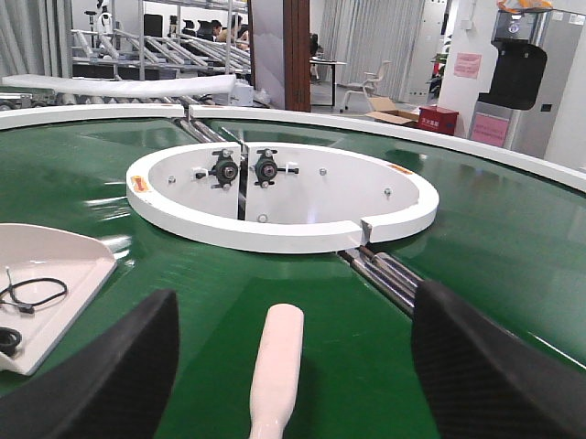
* **the surface at <493, 208> z-depth:** 1016 millimetres
* **3D dist the broom near <276, 367> to the surface at <432, 289>:** 301 millimetres
* **direct distance the surface at <40, 362>–the surface at <395, 409>:** 346 millimetres
